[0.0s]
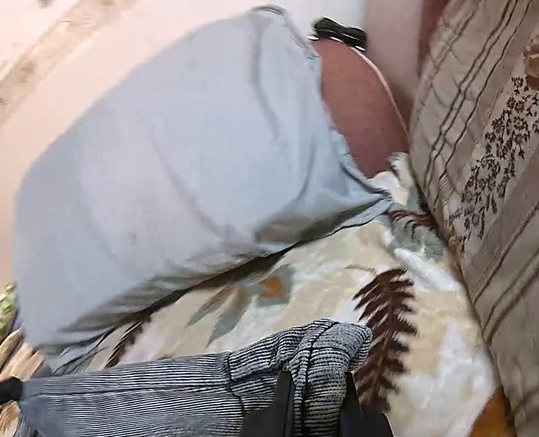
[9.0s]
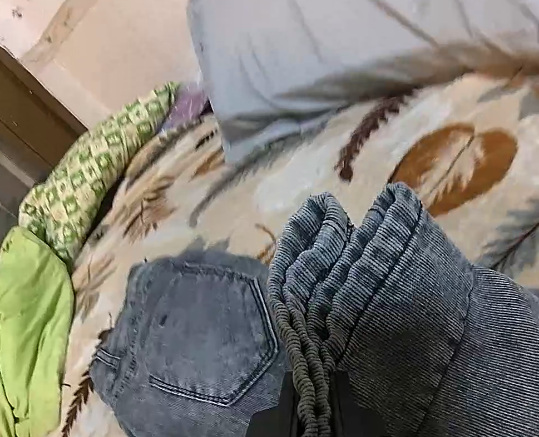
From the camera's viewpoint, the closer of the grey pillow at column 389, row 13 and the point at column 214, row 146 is the grey pillow at column 389, row 13.
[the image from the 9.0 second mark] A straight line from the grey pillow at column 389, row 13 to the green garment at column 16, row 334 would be 0.739 metres long.
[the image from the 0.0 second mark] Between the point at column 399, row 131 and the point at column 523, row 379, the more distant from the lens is the point at column 399, row 131.
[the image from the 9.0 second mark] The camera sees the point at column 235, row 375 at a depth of 0.214 metres.
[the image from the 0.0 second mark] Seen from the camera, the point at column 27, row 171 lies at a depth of 0.580 metres.
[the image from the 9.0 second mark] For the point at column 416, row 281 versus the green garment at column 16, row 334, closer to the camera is the point at column 416, row 281.
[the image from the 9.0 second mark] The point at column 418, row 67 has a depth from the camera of 0.370 metres.
